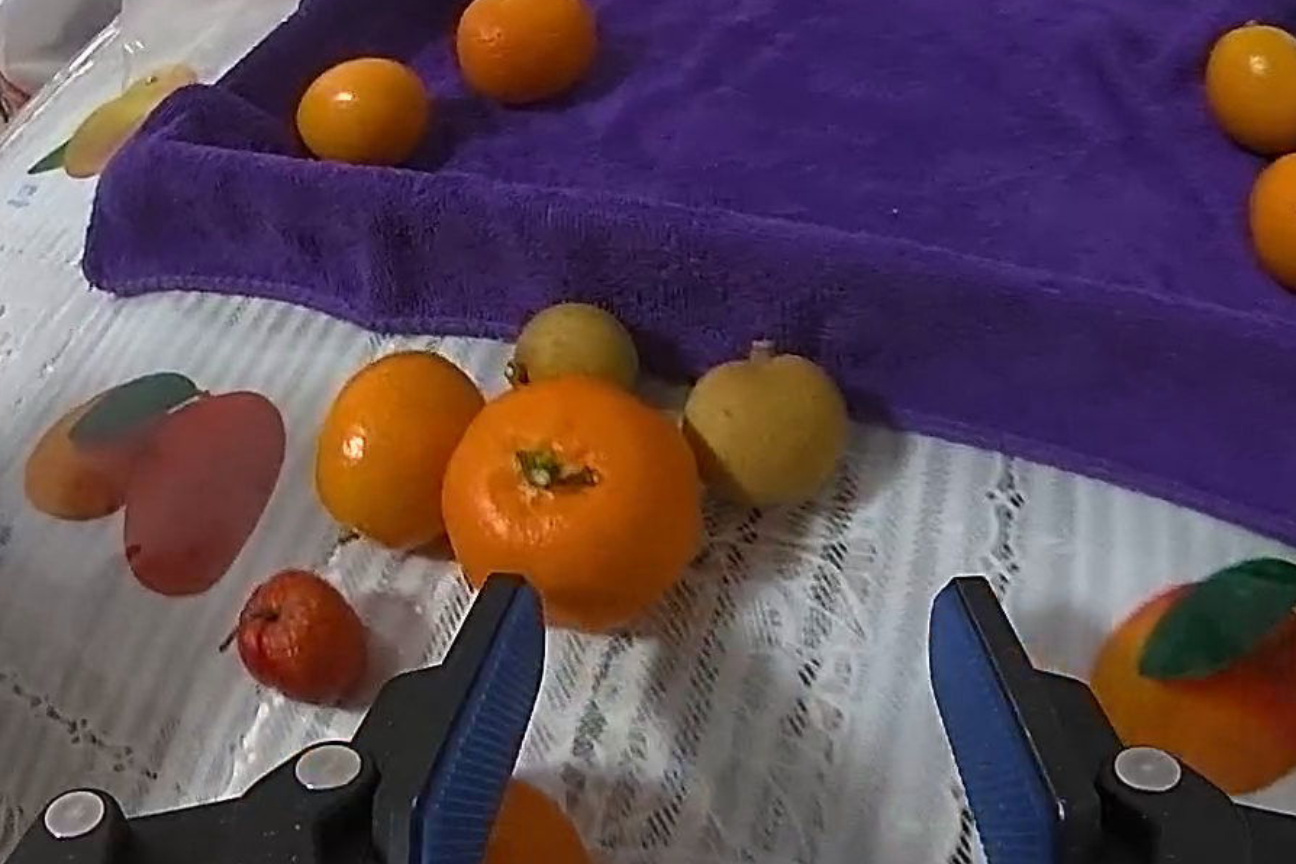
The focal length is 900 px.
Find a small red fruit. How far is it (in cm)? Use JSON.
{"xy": [296, 634], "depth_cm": 12.9}
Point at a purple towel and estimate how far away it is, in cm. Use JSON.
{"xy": [892, 116], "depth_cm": 22.5}
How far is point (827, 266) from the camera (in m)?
0.149
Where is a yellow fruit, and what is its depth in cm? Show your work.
Pixel: (763, 424)
Edges: (736, 363), (804, 499)
Span in pixels = √((804 - 736)² + (499 - 363)²) = 152 px
Physical span ≈ 2.5 cm
Distance from the camera = focal length × physical span / span in pixels = 900 × 2.5 / 152 = 14.8 cm
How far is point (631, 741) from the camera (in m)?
0.134
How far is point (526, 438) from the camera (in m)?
0.131
